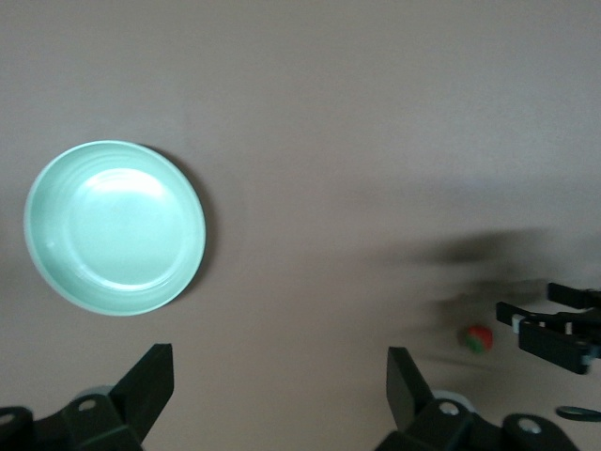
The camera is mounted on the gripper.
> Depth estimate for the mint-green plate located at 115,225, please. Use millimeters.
424
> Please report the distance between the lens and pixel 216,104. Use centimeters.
40.8
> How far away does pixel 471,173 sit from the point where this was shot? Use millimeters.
429
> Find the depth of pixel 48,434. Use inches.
3.9
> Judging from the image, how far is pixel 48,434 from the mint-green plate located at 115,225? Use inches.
14.3
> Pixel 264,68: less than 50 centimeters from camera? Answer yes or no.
Yes.
